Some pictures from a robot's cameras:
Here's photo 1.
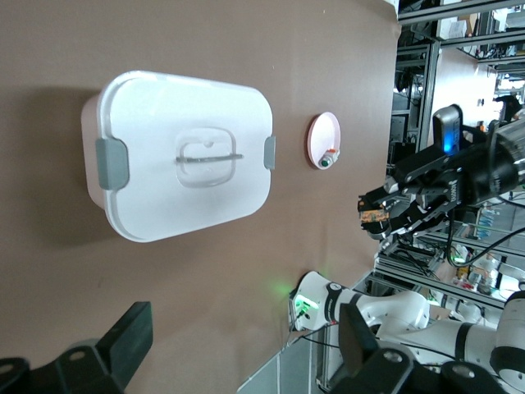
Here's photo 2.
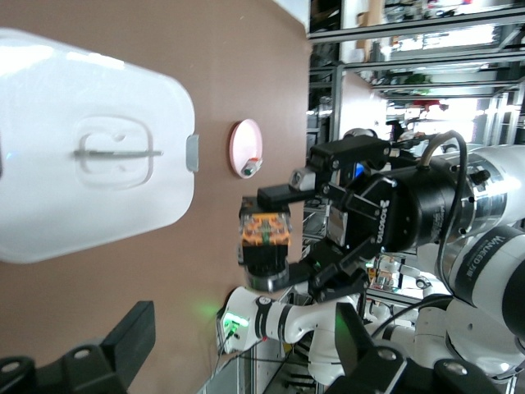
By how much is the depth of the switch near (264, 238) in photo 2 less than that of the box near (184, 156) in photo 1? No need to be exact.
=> 296 millimetres
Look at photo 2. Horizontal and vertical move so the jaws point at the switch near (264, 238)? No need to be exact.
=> 10 millimetres right, 38 millimetres up
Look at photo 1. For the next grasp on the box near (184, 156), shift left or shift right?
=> left
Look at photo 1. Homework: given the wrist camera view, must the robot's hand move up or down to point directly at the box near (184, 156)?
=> up
